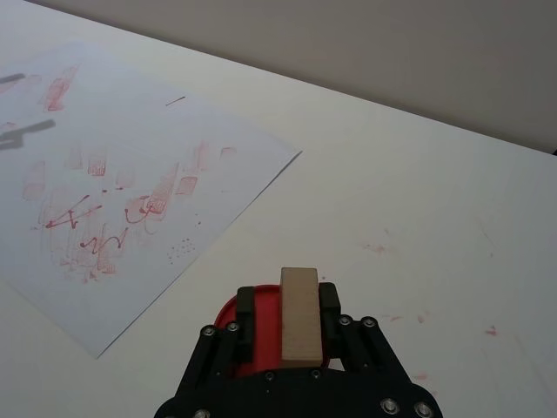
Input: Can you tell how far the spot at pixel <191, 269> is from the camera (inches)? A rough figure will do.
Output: Close to 9 inches.
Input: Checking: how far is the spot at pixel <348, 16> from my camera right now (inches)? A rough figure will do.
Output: Looks like 12 inches.
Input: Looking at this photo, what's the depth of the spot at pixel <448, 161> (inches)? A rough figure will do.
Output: Around 12 inches.
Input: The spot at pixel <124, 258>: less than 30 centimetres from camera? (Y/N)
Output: Y
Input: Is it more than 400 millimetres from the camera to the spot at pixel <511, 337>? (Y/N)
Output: N
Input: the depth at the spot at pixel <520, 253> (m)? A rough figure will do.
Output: Looks like 0.25 metres.
